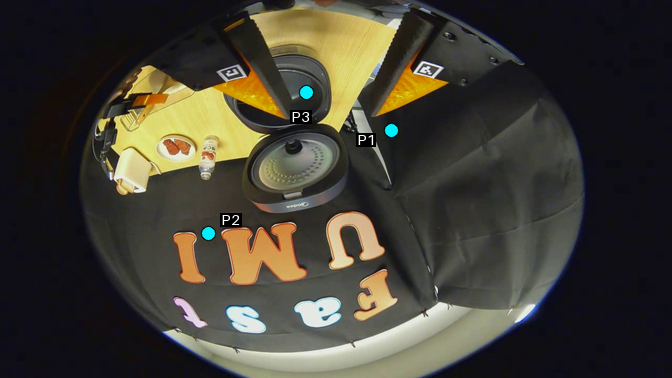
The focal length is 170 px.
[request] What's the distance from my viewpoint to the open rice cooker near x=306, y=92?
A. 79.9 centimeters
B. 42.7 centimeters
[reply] B.
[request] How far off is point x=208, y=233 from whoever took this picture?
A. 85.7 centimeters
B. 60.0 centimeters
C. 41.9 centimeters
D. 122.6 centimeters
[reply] B.
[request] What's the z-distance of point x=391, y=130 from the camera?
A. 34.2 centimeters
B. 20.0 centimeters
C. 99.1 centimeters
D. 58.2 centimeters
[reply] C.
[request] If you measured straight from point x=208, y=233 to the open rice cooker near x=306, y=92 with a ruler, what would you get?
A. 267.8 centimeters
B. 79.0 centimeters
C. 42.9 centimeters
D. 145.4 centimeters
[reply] B.
